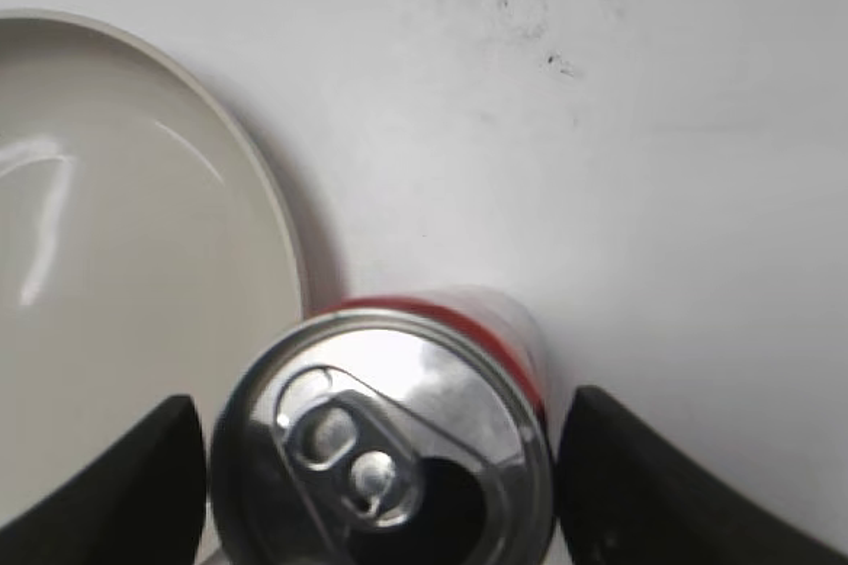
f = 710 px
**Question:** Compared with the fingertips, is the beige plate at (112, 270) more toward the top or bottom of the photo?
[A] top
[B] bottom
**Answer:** A

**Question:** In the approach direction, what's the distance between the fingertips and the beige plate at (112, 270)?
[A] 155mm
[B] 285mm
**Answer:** A

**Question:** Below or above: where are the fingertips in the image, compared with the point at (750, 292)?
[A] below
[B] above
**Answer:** A

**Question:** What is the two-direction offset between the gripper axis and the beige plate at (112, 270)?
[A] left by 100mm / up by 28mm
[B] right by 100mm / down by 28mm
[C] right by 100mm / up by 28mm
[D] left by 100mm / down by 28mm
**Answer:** D

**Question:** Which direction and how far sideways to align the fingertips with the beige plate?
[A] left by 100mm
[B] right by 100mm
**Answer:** A

